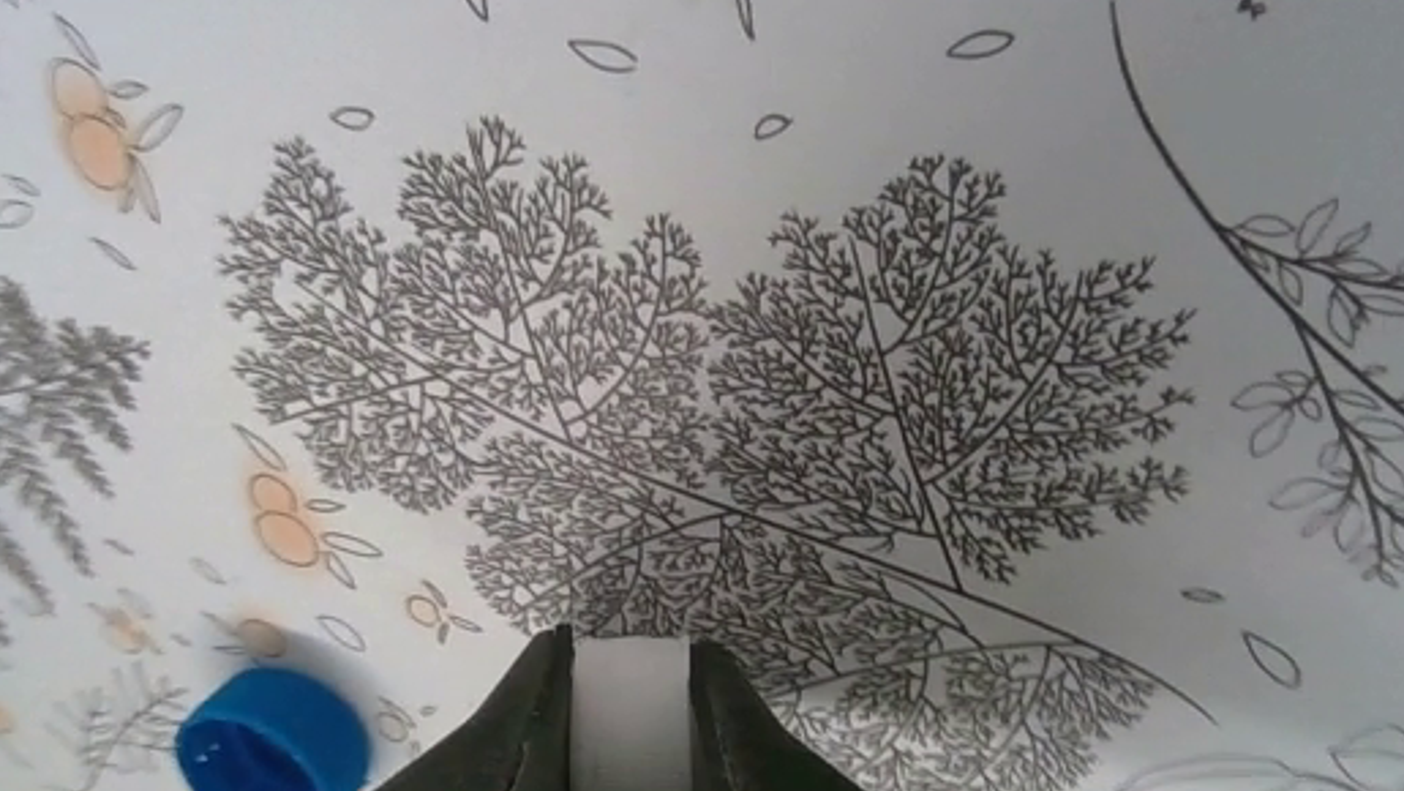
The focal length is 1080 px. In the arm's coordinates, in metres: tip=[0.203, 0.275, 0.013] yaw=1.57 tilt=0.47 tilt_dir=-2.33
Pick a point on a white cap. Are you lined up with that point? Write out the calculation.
White cap: pixel (633, 732)
Spot straight below the gripper: (643, 644)
Offset right in the picture ≈ 0.007 m
Offset up in the picture ≈ 0.004 m
Picture right, in the arm's axes = (cos(yaw), sin(yaw)) = (cos(1.57), sin(1.57)) = (0.001, 1.000)
Picture up, in the arm's axes = (-sin(yaw), cos(yaw)) = (-1.000, 0.001)
Move = offset right × picture right + offset up × picture up = 0.007 × (0.001, 1.000) + 0.004 × (-1.000, 0.001) = (-0.004, 0.007) m
Goal = tip + move = (0.203, 0.275) + (-0.004, 0.007) = (0.199, 0.282) m
Distance to move = √((-0.004)² + 0.007²) = 0.008 m
Lined up (within 0.02 m)? 0.008 < 0.02, so yes
